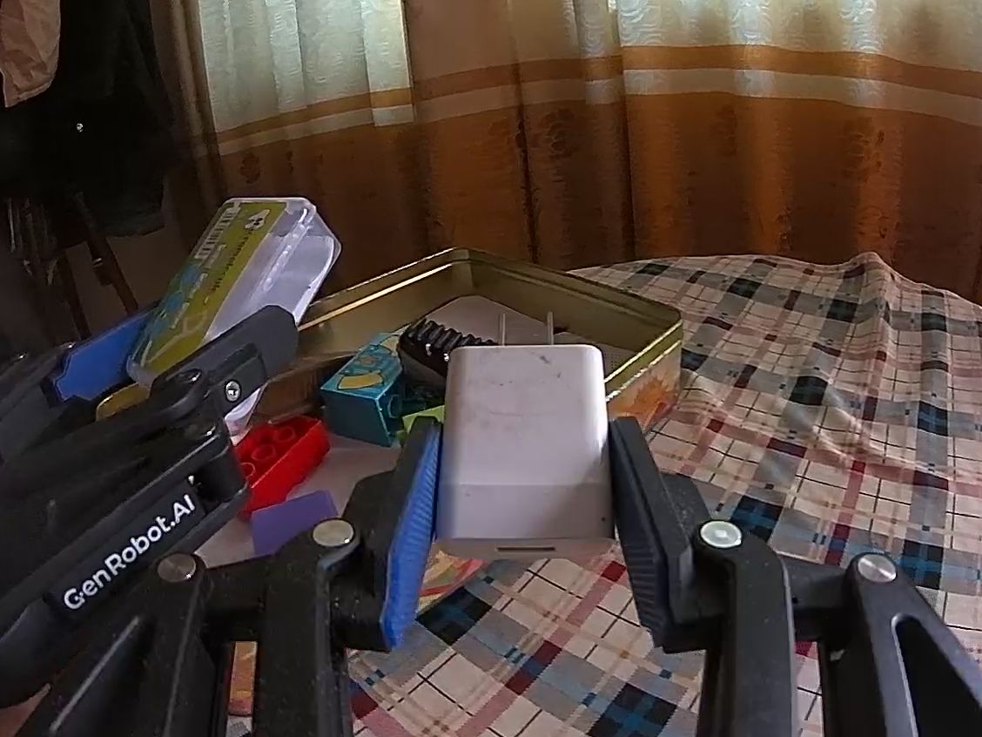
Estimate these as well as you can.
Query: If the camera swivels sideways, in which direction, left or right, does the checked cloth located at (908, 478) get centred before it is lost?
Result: Right.
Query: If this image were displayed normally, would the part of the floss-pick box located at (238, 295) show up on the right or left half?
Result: Left.
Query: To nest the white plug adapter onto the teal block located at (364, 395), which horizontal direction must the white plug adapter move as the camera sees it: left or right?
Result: Left.
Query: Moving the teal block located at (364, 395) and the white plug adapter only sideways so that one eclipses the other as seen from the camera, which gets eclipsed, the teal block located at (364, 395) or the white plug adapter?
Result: The teal block.
